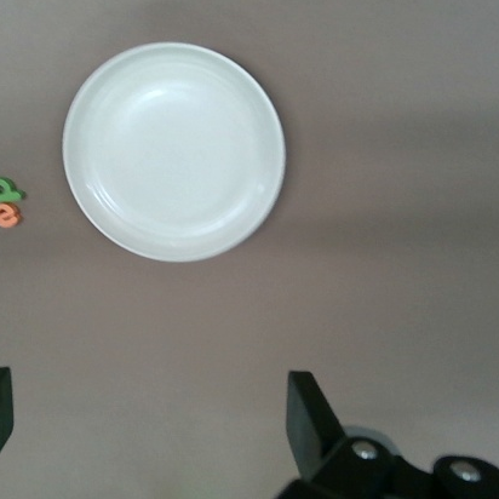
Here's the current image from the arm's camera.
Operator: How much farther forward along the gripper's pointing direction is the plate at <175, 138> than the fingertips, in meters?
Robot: Close to 0.284 m.
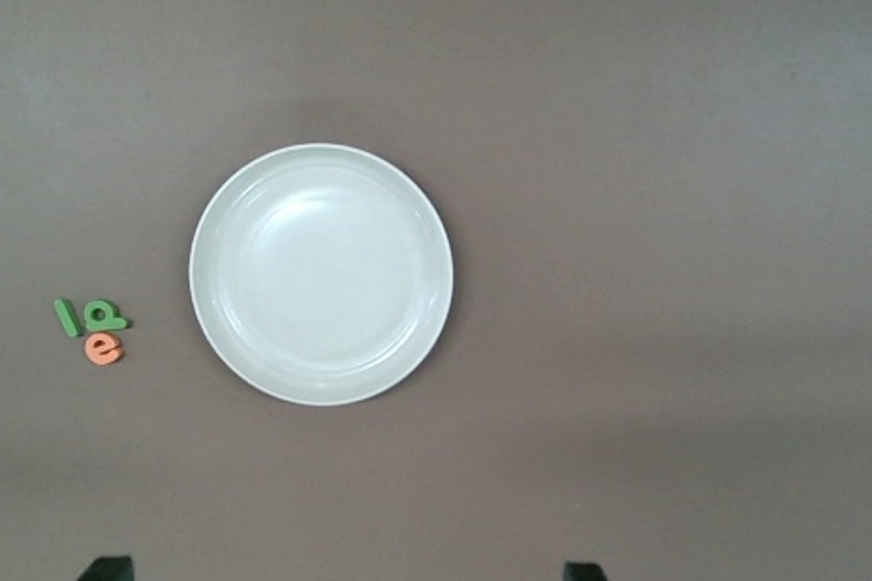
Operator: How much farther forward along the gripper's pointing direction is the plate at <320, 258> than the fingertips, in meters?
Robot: Close to 0.413 m.
